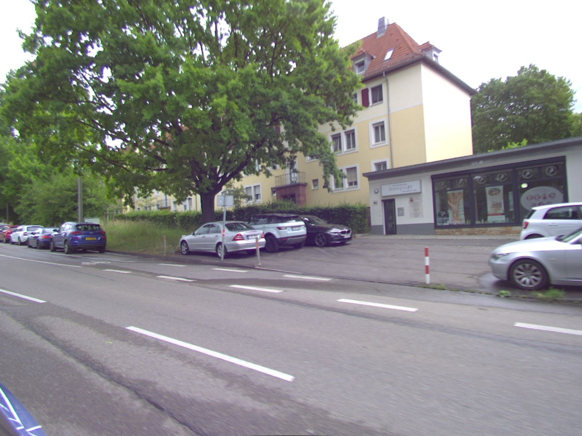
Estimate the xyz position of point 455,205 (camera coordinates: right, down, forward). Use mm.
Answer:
(8940, -661, 19651)

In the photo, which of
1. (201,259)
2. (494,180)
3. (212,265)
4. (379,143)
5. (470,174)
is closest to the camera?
(212,265)

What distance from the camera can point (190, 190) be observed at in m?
20.6

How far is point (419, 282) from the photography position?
8869 millimetres

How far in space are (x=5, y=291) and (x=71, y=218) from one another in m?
28.4

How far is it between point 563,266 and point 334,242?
9.89 m

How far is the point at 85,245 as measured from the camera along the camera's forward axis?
61.8ft

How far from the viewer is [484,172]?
18.2 meters

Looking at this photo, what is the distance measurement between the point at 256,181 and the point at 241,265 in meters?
23.1

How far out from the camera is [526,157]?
17.0m

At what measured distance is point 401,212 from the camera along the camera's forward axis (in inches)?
845

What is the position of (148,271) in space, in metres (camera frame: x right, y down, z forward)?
(-4.78, 1.75, 12.22)

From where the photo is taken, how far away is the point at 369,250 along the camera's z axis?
1499 cm

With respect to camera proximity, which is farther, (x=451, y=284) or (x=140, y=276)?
(x=140, y=276)

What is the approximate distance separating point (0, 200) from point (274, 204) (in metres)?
38.7

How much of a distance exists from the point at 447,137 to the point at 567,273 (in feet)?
69.5

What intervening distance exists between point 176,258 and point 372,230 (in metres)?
12.4

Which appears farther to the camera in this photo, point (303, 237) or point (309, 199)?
point (309, 199)

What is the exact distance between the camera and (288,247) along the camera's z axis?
1542 cm

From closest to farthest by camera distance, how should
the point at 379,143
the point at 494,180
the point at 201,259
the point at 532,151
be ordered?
1. the point at 201,259
2. the point at 532,151
3. the point at 494,180
4. the point at 379,143

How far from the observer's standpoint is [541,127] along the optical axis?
33.8m

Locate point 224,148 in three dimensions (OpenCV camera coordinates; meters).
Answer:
(-3.41, -3.49, 18.62)

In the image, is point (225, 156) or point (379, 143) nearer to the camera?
point (225, 156)
